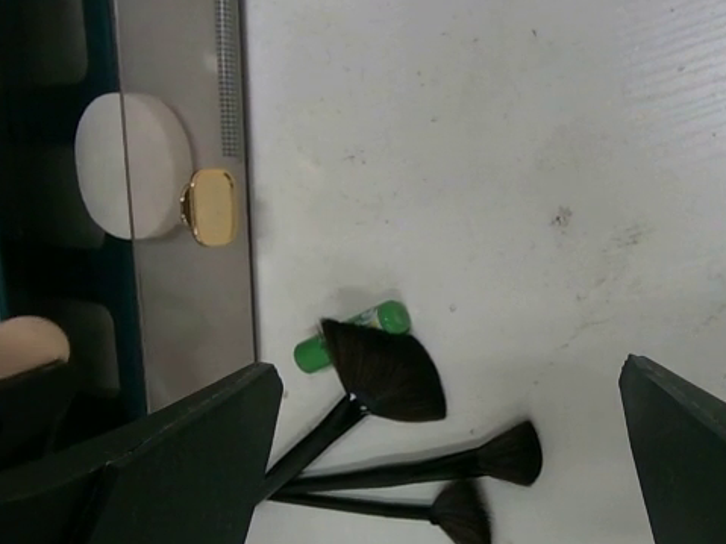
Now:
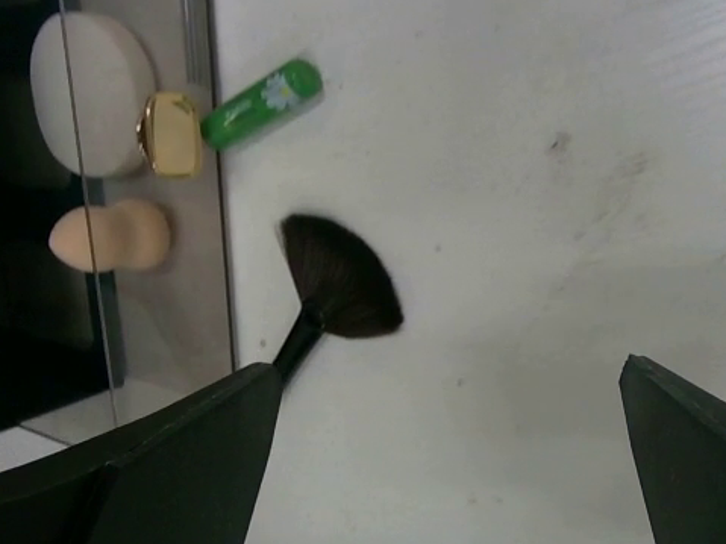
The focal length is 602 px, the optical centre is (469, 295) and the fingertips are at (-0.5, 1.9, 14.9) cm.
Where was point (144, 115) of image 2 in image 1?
[188, 188]
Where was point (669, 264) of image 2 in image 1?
[662, 324]
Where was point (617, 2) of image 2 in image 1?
[610, 97]
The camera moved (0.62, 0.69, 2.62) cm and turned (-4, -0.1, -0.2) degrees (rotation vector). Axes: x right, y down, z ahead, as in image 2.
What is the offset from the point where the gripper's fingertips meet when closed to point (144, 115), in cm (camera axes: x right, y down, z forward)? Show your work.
In image 1: (188, 188)
Lens distortion: small
With the camera's turn undone = (188, 188) rotated by (4, 0.1, 0.2) degrees = (186, 143)
Disparity in x = 186 - 144 = 42 px
Pixels from centre = 186 - 469 = -283 px
Depth = (focal length · move right - pixels from centre · move ahead) / disparity = (602 · 0.62 - (-283) · 2.62) / 42 = (373.24 - (-741.46)) / 42 = 1114.7 / 42 = 26.5 cm
Right of the camera ≈ -14.6 cm
Down from the camera ≈ -8.0 cm
From the fingertips = (right, down, depth) - fingertips = (-14.6, -8.0, 26.5) - (-0.5, 1.9, 14.9) = (-14.1, -9.9, 11.6) cm
Is that point where the fingertips would close? no
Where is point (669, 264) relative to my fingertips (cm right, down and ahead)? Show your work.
In image 1: (662, 324)
Lens distortion: small
With the camera's turn undone = (662, 324) rotated by (4, 0.1, 0.2) degrees = (663, 283)
Disparity in y = 283 - 264 = 19 px
Pixels from centre = 283 - 295 = -12 px
Depth = (focal length · move down - pixels from centre · move ahead) / disparity = (602 · 0.69 - (-12) · 2.62) / 19 = (415.38 - (-31.44)) / 19 = 446.82 / 19 = 23.5 cm
Right of the camera = (x - centre x) · depth / focal length = (669 - 469) · 23.5 / 602 = 7.8 cm
Down from the camera = (y - centre y) · depth / focal length = (264 - 295) · 23.5 / 602 = -1.2 cm
From the fingertips = (right, down, depth) - fingertips = (7.8, -1.2, 23.5) - (-0.5, 1.9, 14.9) = (8.3, -3.1, 8.6) cm
Is that point where the fingertips would close? no
